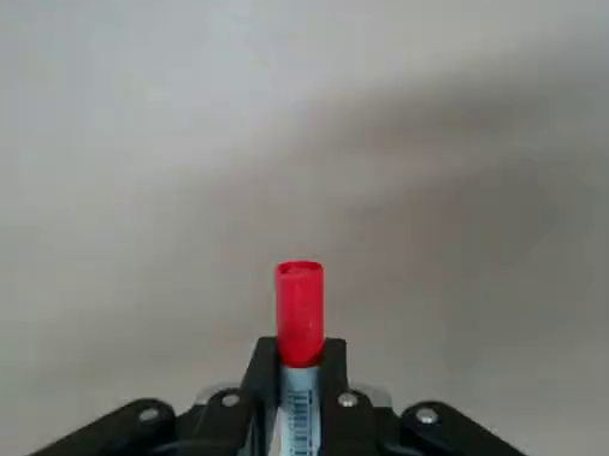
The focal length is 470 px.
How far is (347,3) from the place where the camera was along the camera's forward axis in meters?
0.235

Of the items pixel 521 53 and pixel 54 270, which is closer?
pixel 521 53

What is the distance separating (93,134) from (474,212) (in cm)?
22.1

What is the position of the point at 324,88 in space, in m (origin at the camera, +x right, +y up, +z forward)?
(0.011, 0.075, 0.249)

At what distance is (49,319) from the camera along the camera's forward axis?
1.009 feet

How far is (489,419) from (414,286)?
4.17 inches

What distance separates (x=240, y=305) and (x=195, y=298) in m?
0.028

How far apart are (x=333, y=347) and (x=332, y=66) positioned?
0.159 metres

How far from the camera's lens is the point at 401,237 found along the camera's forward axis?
0.269 metres

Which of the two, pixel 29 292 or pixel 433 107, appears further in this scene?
pixel 29 292

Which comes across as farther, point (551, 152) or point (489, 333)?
point (489, 333)

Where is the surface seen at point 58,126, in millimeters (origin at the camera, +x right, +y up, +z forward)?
(-139, 58, 269)

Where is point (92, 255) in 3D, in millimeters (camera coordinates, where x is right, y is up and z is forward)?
(-129, -17, 291)

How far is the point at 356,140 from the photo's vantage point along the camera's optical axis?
255mm

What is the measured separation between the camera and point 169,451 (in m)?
0.092

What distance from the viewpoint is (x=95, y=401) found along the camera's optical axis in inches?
12.76

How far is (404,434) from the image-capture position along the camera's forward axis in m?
0.104

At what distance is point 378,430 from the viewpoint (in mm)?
101

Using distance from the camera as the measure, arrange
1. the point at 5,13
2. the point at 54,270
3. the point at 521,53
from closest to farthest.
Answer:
1. the point at 521,53
2. the point at 5,13
3. the point at 54,270

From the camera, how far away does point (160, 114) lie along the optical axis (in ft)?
0.858

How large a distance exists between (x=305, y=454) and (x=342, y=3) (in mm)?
207

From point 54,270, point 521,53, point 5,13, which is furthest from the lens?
point 54,270

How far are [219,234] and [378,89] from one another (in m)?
0.123
